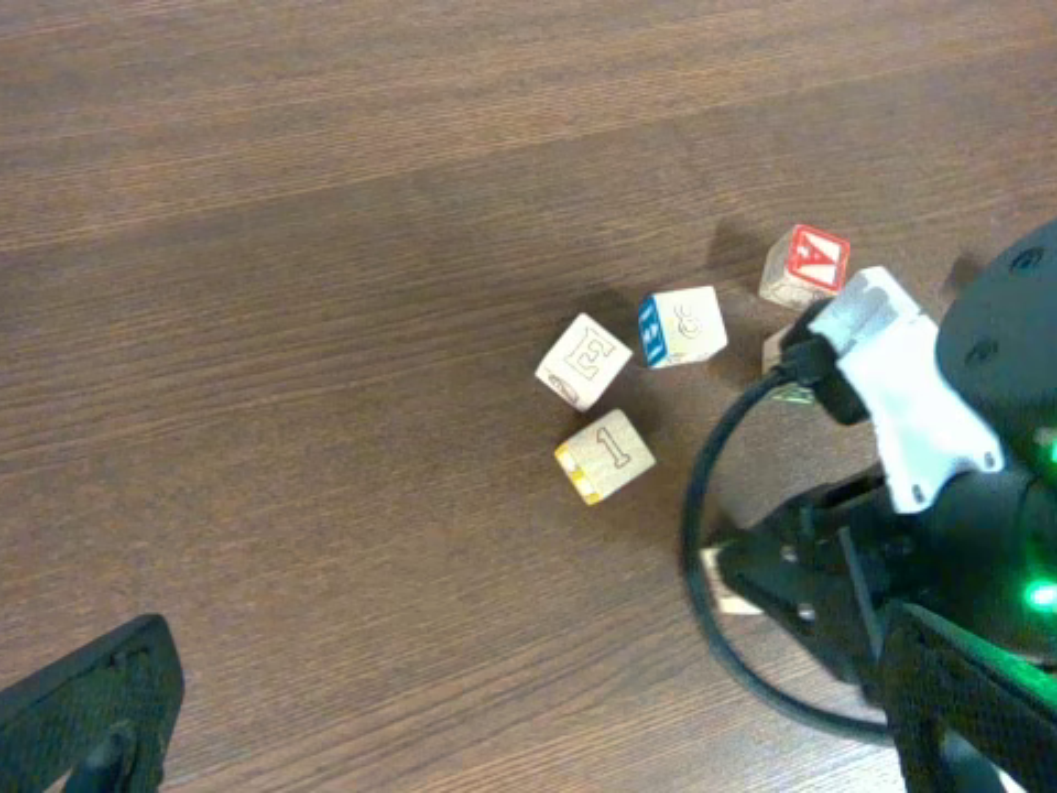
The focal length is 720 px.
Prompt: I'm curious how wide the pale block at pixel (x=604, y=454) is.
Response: 35 millimetres

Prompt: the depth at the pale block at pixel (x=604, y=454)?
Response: 315 millimetres

